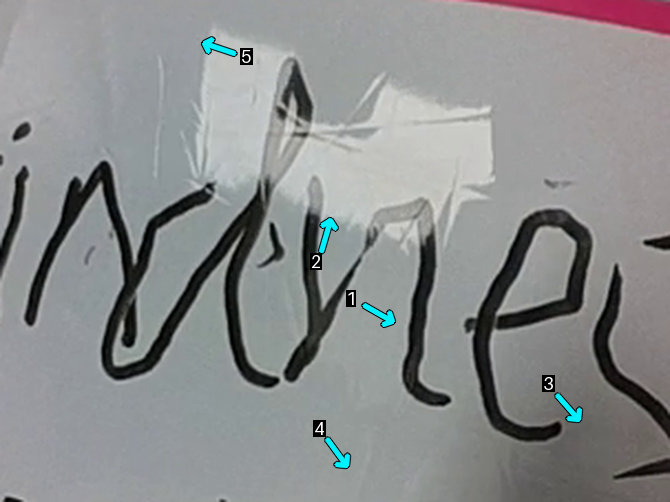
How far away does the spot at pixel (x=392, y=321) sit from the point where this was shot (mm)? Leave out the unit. 142
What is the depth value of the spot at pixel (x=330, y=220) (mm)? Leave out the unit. 141
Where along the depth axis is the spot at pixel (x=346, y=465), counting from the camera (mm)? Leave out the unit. 150
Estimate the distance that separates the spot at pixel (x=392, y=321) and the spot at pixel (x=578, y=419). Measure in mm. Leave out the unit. 40
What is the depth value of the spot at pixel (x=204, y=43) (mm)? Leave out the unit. 141
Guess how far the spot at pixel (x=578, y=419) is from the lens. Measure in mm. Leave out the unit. 135
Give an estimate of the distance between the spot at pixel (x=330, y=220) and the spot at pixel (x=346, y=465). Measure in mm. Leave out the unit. 50
